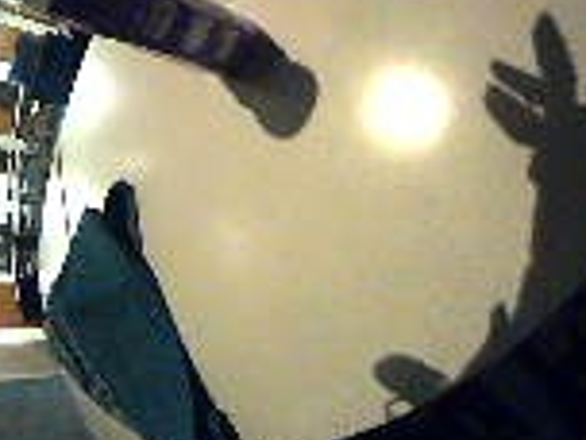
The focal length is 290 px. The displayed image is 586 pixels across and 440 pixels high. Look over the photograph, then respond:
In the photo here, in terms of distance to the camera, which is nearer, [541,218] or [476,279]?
[541,218]

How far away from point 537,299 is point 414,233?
6.9cm

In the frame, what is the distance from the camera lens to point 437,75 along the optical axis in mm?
121

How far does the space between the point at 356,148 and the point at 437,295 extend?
0.09 meters

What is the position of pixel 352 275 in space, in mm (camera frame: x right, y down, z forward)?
(33, 33, 167)

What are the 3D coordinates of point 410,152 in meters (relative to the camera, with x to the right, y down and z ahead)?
(0.060, -0.032, 0.137)

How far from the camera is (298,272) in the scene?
19.0 centimetres

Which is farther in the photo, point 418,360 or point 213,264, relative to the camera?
point 213,264

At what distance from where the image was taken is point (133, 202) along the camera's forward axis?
0.33 m

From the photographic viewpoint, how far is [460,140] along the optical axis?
121 millimetres

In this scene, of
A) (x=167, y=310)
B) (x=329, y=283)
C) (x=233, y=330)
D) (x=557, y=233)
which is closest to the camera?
(x=557, y=233)

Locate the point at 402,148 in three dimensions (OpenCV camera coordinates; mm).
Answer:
(57, -34, 139)

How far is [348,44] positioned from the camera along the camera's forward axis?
5.79 inches

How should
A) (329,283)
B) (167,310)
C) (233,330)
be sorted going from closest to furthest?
(329,283), (233,330), (167,310)

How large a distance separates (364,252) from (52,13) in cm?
21.8

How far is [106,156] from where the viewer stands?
40.6cm

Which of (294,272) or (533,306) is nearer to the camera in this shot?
(533,306)

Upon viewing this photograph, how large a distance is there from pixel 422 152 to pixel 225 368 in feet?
0.78

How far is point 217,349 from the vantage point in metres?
0.25

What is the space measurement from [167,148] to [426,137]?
0.25 metres

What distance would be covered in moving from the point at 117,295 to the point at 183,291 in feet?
0.33

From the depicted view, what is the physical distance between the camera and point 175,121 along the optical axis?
0.880 feet

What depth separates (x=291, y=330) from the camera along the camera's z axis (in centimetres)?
19.9
